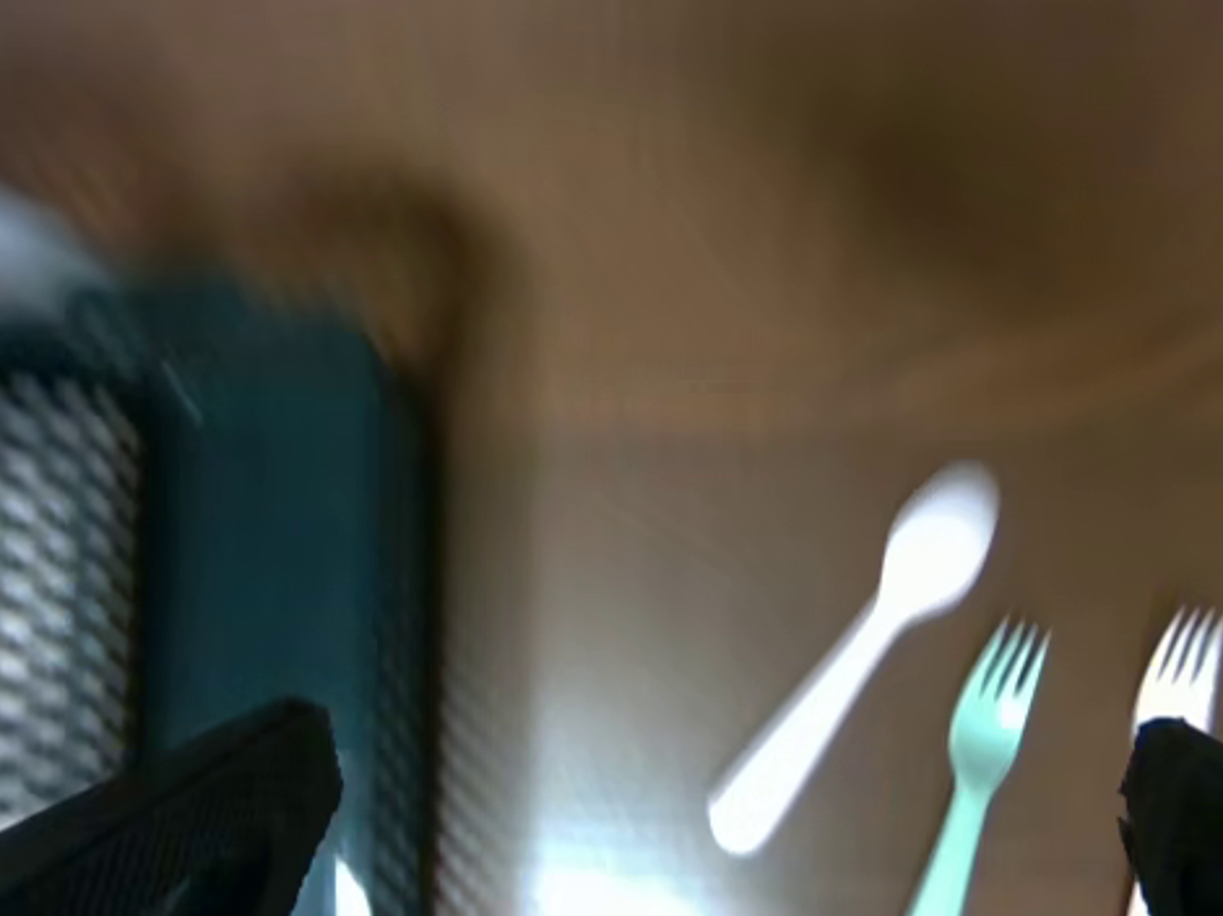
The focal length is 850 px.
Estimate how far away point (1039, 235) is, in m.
0.313
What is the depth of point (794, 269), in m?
0.315
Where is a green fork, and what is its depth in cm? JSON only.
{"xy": [995, 703], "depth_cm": 30.6}
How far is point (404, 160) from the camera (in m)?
0.320
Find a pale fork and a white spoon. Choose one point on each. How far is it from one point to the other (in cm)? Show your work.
Pale fork: at (1180, 680), depth ≈ 30.4 cm
White spoon: at (948, 516), depth ≈ 30.9 cm
Gap in the image plane ≈ 10.2 cm
Depth gap = 30.9 - 30.4 = 0.5 cm
Distance = sqrt(gap in the image plane^2 + depth gap^2) = sqrt(10.2^2 + 0.5^2) = 10.2 cm
